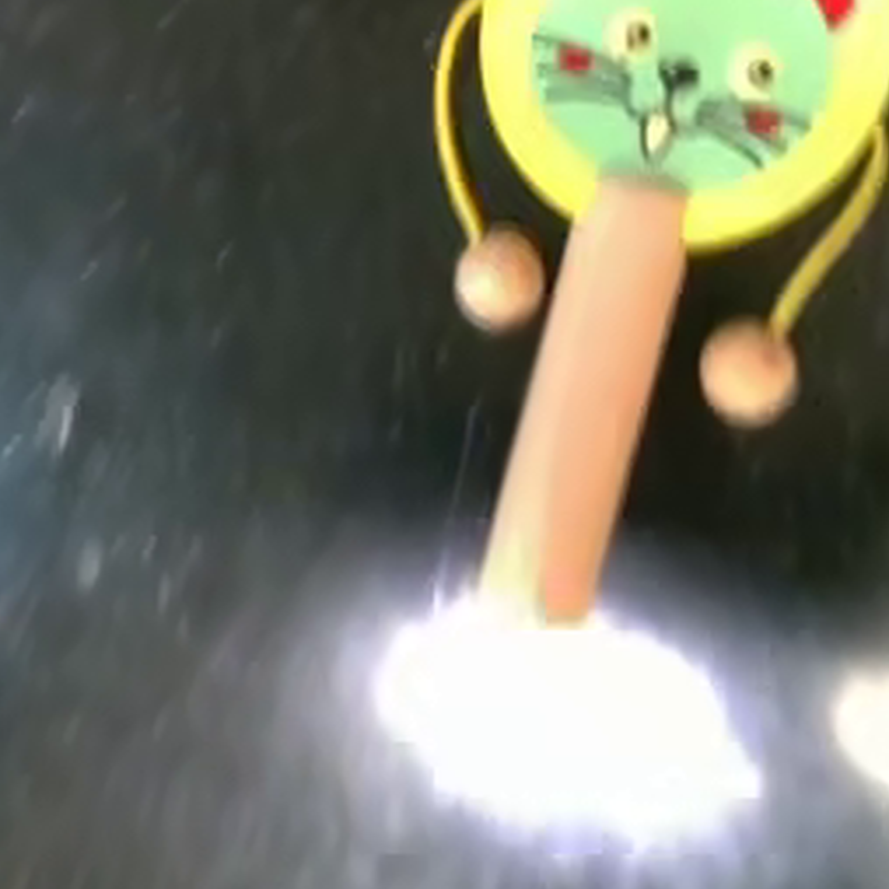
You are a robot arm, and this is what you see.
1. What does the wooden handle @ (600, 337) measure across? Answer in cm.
1.3 cm
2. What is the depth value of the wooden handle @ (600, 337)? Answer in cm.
13.5 cm
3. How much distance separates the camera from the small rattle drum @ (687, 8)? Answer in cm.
13.0 cm
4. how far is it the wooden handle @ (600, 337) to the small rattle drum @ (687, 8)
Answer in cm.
3.8 cm
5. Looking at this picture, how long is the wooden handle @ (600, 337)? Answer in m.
0.053 m
